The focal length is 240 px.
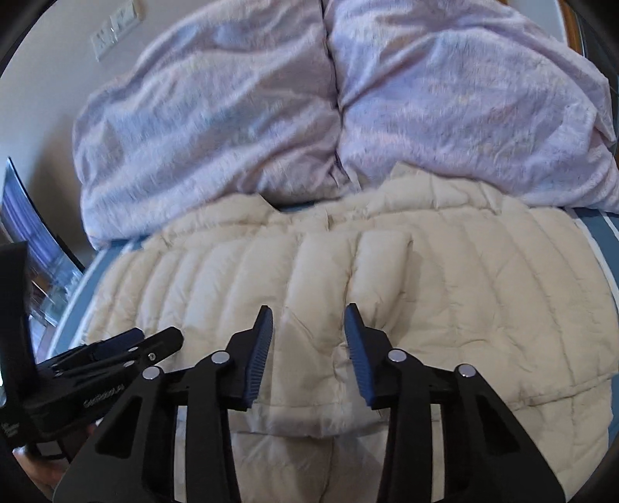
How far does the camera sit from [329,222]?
0.239m

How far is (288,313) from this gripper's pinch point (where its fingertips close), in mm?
20

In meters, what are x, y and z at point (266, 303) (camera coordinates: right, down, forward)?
(-0.027, 0.034, 0.151)

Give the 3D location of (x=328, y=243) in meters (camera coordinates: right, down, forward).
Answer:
(0.014, -0.006, 0.168)

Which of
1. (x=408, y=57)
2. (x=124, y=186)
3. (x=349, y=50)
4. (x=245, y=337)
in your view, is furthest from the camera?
(x=124, y=186)

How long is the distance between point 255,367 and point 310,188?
0.795 ft

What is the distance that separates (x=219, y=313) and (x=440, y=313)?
0.159 meters

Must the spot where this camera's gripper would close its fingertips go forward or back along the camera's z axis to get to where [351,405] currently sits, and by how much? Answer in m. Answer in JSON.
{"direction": "back", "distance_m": 0.021}

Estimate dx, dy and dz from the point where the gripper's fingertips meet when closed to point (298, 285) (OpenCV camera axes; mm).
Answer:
(-8, -14, 24)

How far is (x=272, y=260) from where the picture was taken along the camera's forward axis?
169 millimetres

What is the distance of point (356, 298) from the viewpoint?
138mm

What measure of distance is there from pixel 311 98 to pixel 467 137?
19.5 centimetres

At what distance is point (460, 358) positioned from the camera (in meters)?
0.119

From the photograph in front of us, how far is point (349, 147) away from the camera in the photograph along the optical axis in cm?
27.3

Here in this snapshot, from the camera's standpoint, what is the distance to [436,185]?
222 millimetres

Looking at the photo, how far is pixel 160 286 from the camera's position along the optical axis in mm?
209

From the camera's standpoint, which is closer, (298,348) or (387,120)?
(298,348)

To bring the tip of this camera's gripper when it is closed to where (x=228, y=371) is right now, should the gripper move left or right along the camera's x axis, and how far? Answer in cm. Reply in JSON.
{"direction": "left", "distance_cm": 2.9}

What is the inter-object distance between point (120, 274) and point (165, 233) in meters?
0.086

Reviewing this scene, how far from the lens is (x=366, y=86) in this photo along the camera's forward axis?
0.226 m

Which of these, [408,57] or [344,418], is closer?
[344,418]

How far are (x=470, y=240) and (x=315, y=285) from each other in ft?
0.480

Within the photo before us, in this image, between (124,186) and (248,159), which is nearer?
(248,159)

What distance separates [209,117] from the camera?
0.252 m

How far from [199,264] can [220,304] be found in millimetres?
61

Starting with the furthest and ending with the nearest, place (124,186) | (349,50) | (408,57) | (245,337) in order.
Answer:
(124,186)
(349,50)
(408,57)
(245,337)

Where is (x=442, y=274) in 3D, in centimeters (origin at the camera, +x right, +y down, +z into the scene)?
(10.4, 1.8, 16.5)
